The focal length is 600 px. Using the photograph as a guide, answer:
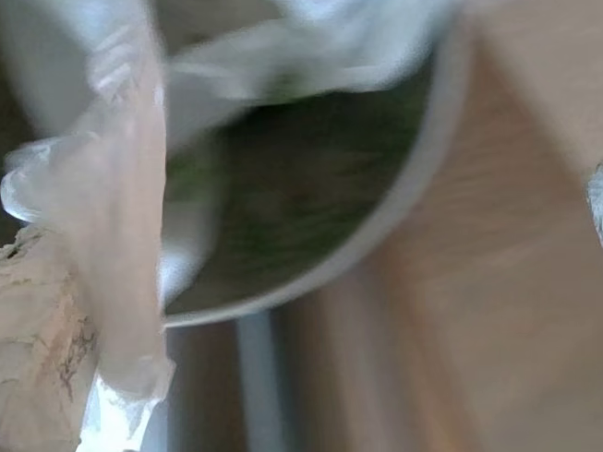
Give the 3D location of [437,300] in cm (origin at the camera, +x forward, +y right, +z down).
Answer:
(69.5, 15.9, 8.7)

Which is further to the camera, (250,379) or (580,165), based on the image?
(580,165)

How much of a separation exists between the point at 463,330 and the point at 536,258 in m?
0.12

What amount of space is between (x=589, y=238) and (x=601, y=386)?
294 millimetres

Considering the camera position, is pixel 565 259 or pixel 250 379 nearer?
pixel 250 379

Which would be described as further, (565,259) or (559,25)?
(565,259)

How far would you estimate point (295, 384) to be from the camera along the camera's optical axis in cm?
35.0

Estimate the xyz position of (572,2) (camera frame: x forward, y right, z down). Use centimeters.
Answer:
(51.3, 23.8, -19.7)

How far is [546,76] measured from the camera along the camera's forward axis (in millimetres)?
555

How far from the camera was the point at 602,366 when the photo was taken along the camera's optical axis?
0.83 metres

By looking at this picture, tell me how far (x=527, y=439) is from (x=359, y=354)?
0.64 metres

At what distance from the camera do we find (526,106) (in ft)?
1.87

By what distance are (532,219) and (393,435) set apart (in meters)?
0.41

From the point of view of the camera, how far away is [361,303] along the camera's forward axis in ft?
1.32

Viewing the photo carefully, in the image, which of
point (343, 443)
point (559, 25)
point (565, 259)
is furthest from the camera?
point (565, 259)

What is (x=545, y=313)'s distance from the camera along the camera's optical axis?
750 millimetres

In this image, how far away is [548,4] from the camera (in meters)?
0.51

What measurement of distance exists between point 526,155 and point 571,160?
0.06 metres

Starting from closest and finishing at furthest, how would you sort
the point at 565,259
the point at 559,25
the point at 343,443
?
1. the point at 343,443
2. the point at 559,25
3. the point at 565,259

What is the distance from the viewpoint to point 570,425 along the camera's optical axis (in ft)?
2.90

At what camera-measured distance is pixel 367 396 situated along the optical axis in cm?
34.2

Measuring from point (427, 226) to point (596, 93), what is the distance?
212 mm

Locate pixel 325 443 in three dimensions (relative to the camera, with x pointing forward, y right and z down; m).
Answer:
(0.317, 0.013, 0.115)
